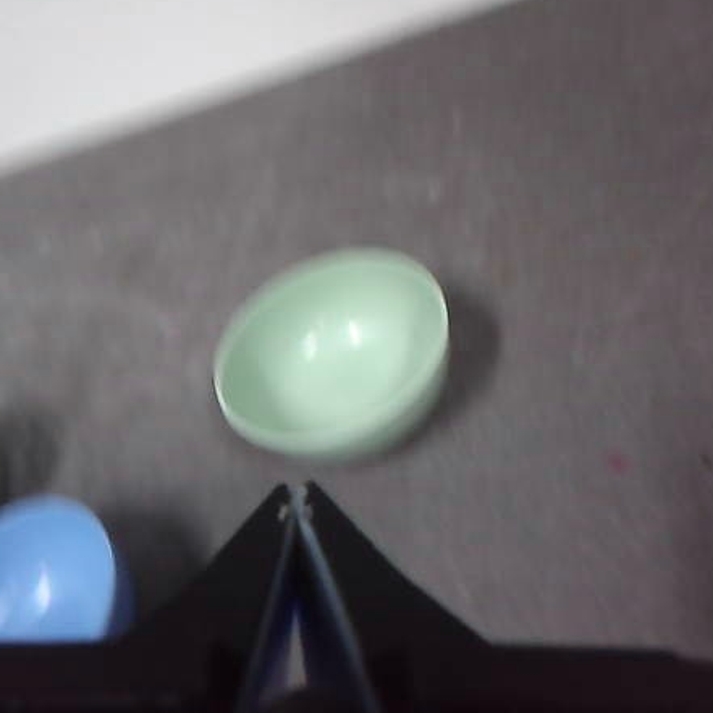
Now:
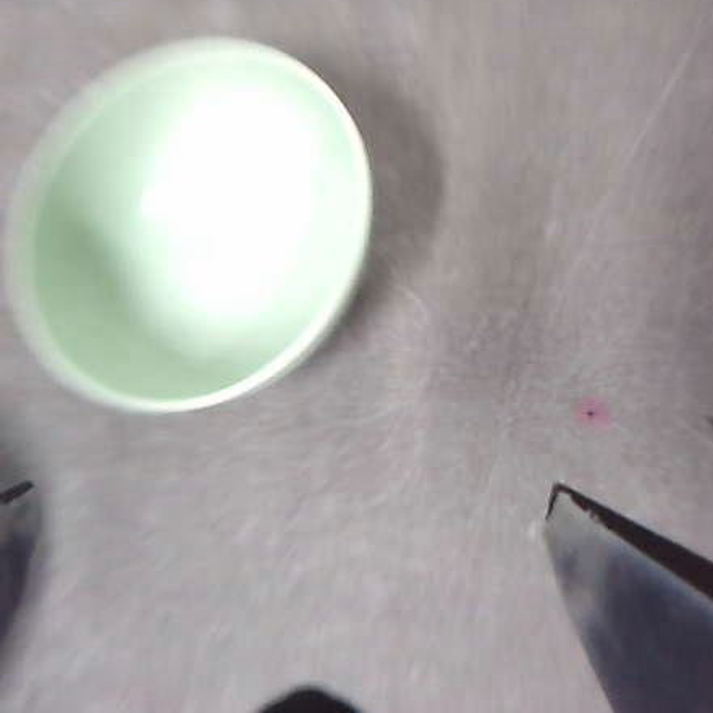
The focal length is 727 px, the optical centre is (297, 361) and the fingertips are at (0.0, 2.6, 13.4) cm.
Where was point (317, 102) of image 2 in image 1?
[418, 285]
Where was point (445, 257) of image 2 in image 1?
[504, 381]
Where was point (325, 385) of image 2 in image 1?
[421, 461]
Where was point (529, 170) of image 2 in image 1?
[558, 328]
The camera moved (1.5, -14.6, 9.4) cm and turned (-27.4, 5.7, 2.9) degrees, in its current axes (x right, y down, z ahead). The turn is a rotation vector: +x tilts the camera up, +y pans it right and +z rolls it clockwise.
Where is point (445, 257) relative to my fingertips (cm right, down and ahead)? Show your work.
Match in image 1: (504, 381)
Lens distortion: small
Corrected for the turn = (504, 381) rotated by (27.4, -5.7, -2.9) degrees = (436, 3)
Disparity in y = 3 - 257 = -254 px
Pixels from centre = 3 - 361 = -358 px
Depth = (focal length * move down - pixels from centre * move ahead) / disparity = (727 * (-14.6) - (-358) * 9.4) / (-254) = (-10614.2 - (-3365.2)) / (-254) = -7249 / (-254) = 28.5 cm
Right of the camera = (x - centre x) * depth / focal length = (445 - 297) * 28.5 / 727 = 5.8 cm
Down from the camera = (y - centre y) * depth / focal length = (257 - 361) * 28.5 / 727 = -4.1 cm
Offset = (right, down, depth) - fingertips = (5.8, -4.1, 28.5) - (0.0, 2.6, 13.4) = (5.8, -6.7, 15.1) cm
Between the fingers? no
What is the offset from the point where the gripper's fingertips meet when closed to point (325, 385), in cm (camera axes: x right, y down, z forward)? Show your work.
Match in image 1: (421, 461)
Lens distortion: small
Corrected for the turn = (421, 461) rotated by (27.4, -5.7, -2.9) degrees = (347, 98)
Disparity in y = 98 - 385 = -287 px
Pixels from centre = 98 - 361 = -263 px
Depth = (focal length * move down - pixels from centre * move ahead) / disparity = (727 * (-14.6) - (-263) * 9.4) / (-287) = (-10614.2 - (-2472.2)) / (-287) = -8142 / (-287) = 28.4 cm
Right of the camera = (x - centre x) * depth / focal length = (325 - 297) * 28.4 / 727 = 1.1 cm
Down from the camera = (y - centre y) * depth / focal length = (385 - 361) * 28.4 / 727 = 0.9 cm
Offset = (right, down, depth) - fingertips = (1.1, 0.9, 28.4) - (0.0, 2.6, 13.4) = (1.1, -1.7, 15.0) cm
Between the fingers? no
